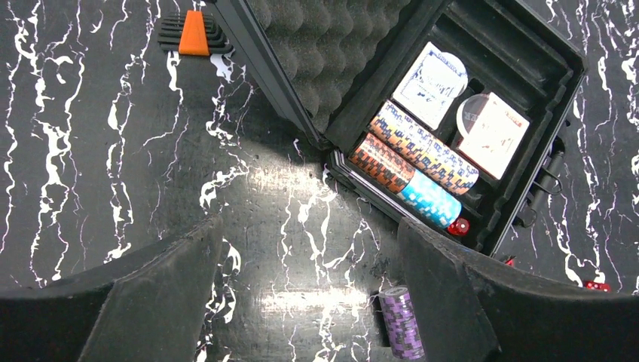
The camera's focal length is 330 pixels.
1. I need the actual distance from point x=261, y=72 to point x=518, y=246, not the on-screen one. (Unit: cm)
39.1
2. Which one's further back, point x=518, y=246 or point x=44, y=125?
point x=518, y=246
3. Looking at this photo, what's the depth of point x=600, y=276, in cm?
44.2
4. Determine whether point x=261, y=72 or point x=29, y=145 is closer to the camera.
point x=261, y=72
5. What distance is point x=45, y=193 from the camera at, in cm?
31.9
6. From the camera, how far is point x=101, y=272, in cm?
8.3
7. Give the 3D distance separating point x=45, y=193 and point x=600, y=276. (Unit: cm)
68.2
